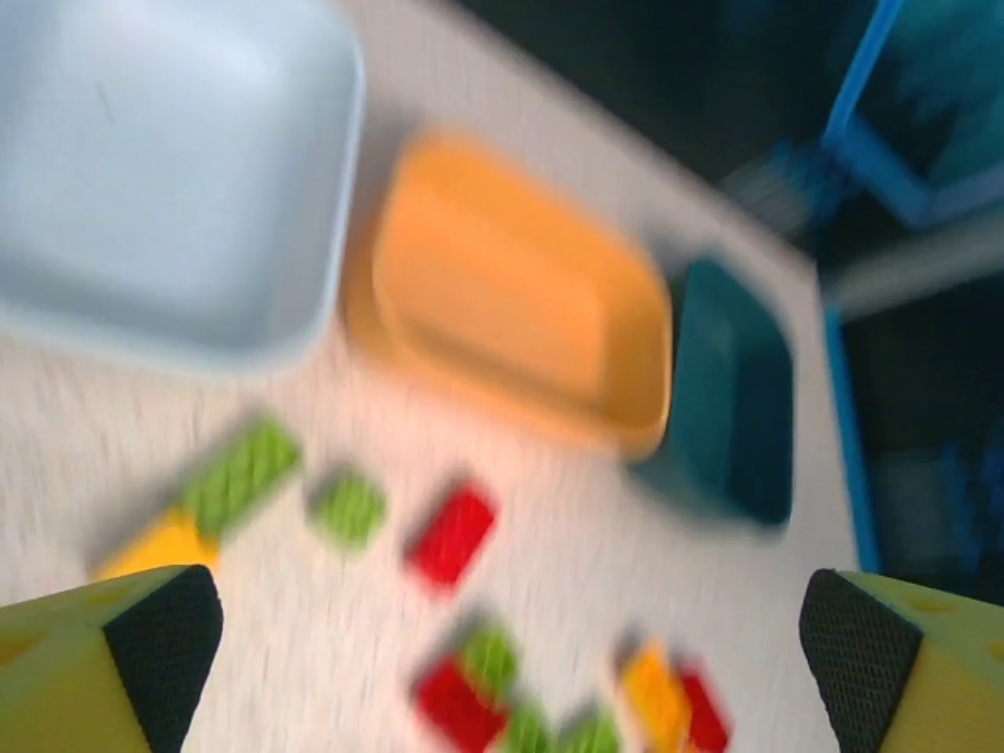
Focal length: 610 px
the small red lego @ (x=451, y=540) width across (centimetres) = 3.2
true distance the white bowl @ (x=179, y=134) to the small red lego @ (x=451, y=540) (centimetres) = 28.3
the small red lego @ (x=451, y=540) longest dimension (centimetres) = 6.3
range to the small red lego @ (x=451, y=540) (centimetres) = 36.2
